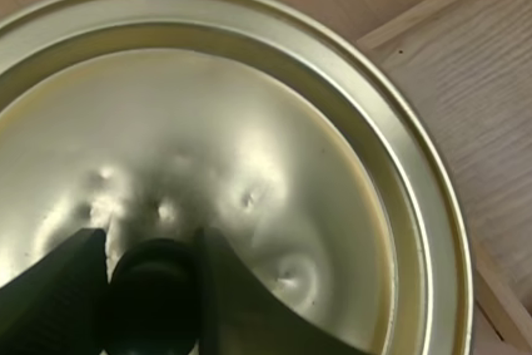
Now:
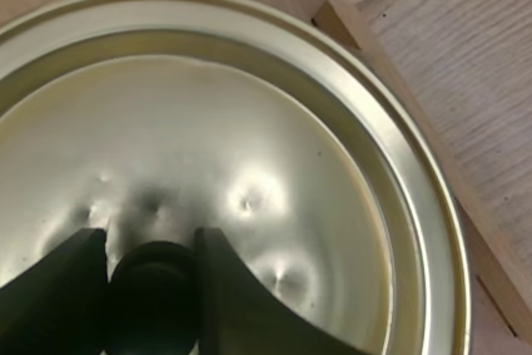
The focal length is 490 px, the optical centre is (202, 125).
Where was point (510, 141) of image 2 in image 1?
[489, 171]
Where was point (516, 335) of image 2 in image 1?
[502, 339]
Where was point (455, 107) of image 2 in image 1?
[440, 142]
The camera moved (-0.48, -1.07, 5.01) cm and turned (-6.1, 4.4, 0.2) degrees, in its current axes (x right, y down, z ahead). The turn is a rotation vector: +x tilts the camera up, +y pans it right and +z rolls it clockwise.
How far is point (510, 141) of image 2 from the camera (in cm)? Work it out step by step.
In image 1: (489, 171)
Lens distortion: small
Without the rotation = (489, 171) rotated by (6.1, -4.4, -0.2) degrees = (440, 117)
Shift in x = 440 − 510 = -70 px
Pixels from centre = 440 − 202 = 238 px
Depth = (focal length × move right − pixels from centre × move ahead) ÷ shift = (490 × (-0.48) − 238 × 5.01) ÷ (-70) = (-235.2 − 1192.38) ÷ (-70) = -1427.58 ÷ (-70) = 20.4 cm
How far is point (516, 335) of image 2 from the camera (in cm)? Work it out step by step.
In image 1: (502, 339)
Lens distortion: small
Without the rotation = (502, 339) rotated by (6.1, -4.4, -0.2) degrees = (443, 271)
Shift in x = 443 − 516 = -73 px
Pixels from centre = 443 − 202 = 241 px
Depth = (focal length × move right − pixels from centre × move ahead) ÷ shift = (490 × (-0.48) − 241 × 5.01) ÷ (-73) = (-235.2 − 1207.41) ÷ (-73) = -1442.61 ÷ (-73) = 19.8 cm
